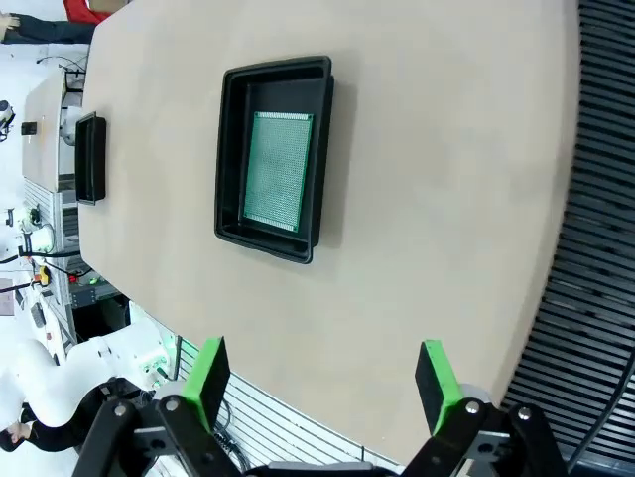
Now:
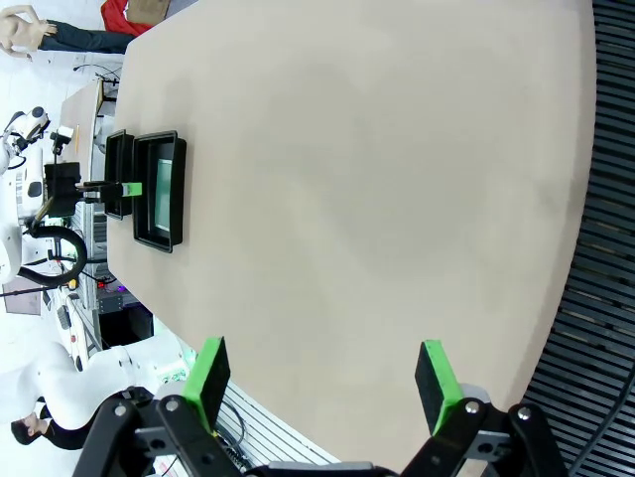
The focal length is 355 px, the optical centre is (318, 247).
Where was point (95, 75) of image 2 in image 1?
[58, 66]
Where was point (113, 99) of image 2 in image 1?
[77, 90]
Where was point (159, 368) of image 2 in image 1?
[139, 356]
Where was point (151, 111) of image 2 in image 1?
[121, 94]
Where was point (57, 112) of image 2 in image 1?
[21, 106]
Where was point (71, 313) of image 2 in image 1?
[45, 310]
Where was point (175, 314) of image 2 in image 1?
[154, 299]
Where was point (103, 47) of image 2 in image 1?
[66, 37]
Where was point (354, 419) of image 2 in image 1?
[348, 389]
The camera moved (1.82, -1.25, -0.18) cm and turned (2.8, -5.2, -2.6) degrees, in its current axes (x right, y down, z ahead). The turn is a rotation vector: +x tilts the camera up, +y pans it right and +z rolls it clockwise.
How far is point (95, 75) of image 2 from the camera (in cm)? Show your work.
Match in image 1: (58, 66)
Lens distortion: too large to triangulate
Estimated depth ≈ 261.3 cm
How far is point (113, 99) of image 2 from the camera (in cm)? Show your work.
Match in image 1: (77, 90)
Lens distortion: too large to triangulate
Estimated depth ≈ 279.4 cm
